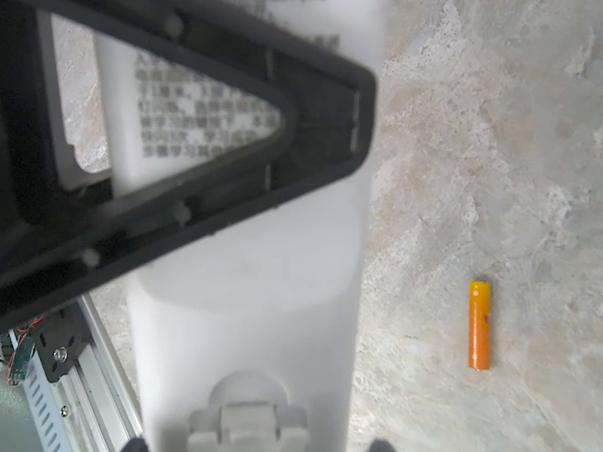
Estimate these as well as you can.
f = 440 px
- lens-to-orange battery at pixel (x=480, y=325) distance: 247 mm
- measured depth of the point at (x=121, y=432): 380 mm
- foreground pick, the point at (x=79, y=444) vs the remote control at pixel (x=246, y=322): The remote control at pixel (x=246, y=322)
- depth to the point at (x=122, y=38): 59 mm
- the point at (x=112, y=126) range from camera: 72 mm
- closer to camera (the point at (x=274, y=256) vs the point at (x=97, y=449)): The point at (x=274, y=256)
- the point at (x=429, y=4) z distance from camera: 294 mm
